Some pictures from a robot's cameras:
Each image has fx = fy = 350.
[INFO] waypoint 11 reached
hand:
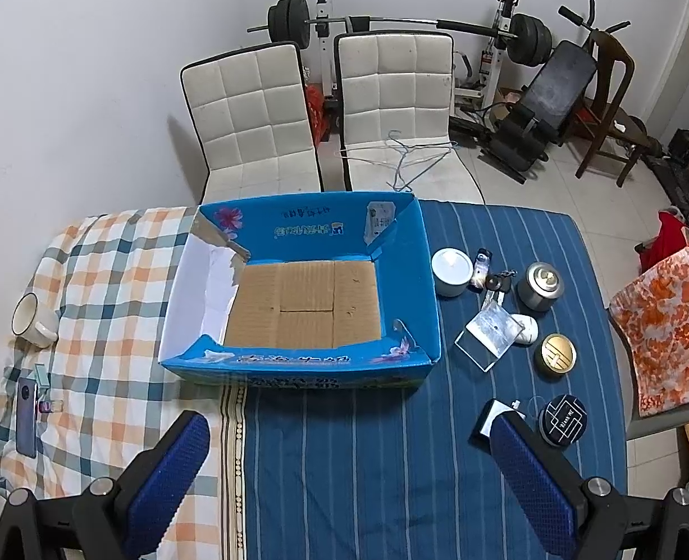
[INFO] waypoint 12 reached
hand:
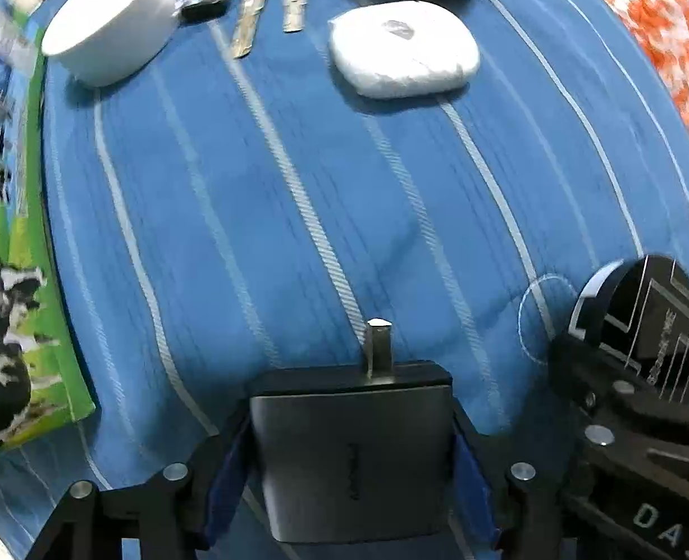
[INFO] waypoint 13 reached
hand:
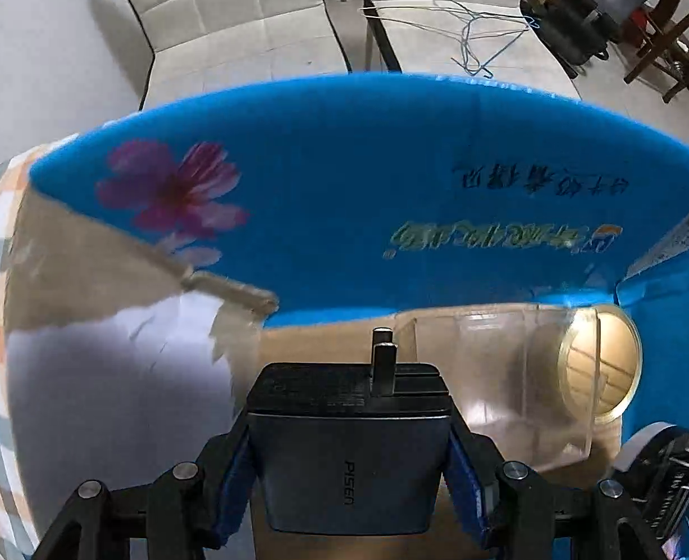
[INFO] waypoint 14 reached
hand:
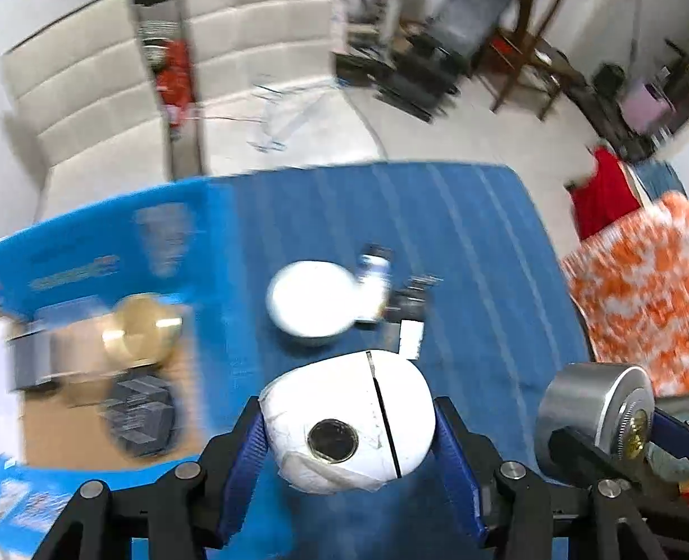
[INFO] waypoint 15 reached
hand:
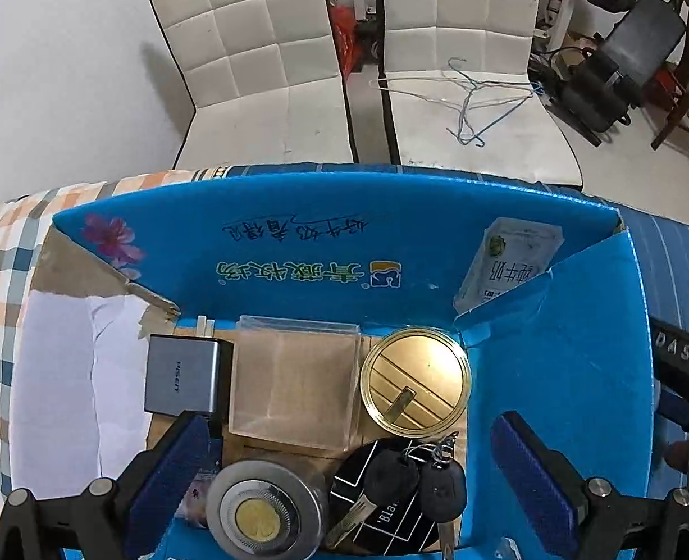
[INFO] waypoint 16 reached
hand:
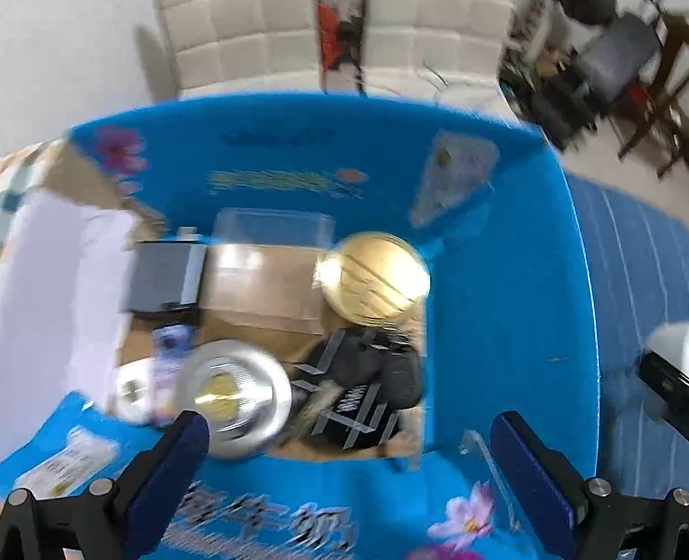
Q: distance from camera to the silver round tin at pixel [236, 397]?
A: The photo places the silver round tin at pixel [236, 397] at a depth of 16.8cm.
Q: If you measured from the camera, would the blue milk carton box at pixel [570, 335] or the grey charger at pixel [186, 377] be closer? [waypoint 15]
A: Depth-wise, of the blue milk carton box at pixel [570, 335] and the grey charger at pixel [186, 377], the nearer is the blue milk carton box.
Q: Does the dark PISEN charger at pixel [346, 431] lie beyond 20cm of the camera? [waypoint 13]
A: no
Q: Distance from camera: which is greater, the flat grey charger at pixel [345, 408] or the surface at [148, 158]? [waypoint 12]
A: When the flat grey charger at pixel [345, 408] and the surface at [148, 158] are compared by camera distance, the farther is the surface at [148, 158].
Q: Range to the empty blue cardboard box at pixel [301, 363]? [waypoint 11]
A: From where the picture was taken, the empty blue cardboard box at pixel [301, 363] is about 38.7cm away.
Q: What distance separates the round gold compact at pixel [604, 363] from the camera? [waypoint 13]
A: Judging by eye, the round gold compact at pixel [604, 363] is 13.2cm from the camera.
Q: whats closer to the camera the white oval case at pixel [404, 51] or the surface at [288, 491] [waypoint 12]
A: In the comparison between the white oval case at pixel [404, 51] and the surface at [288, 491], the closer to the camera is the surface at [288, 491].
